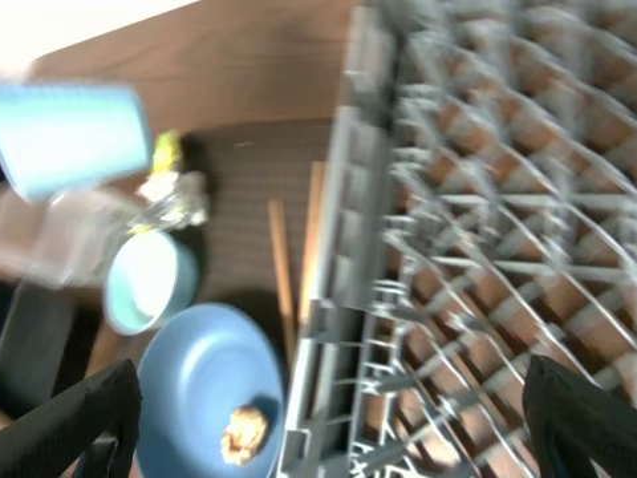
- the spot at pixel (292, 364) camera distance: 16.3 in
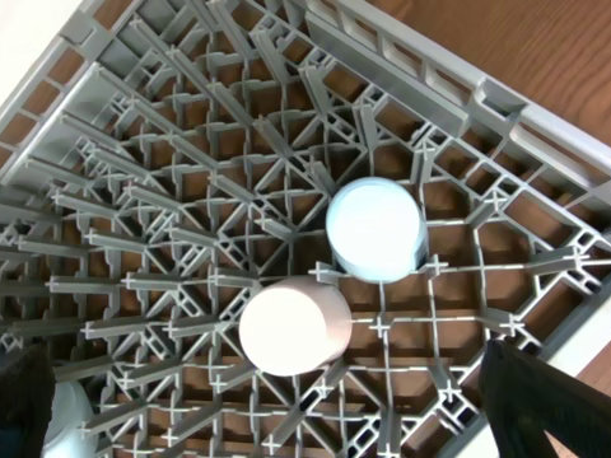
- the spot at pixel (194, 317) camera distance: 14.2 in
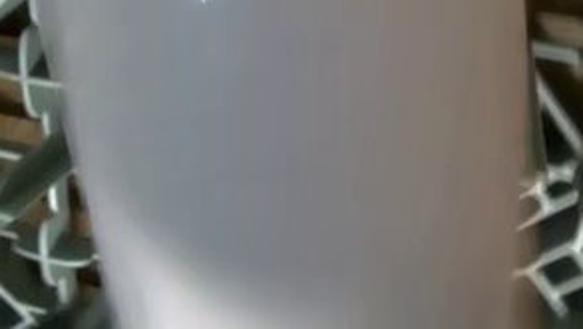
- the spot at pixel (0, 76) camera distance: 9.6 in
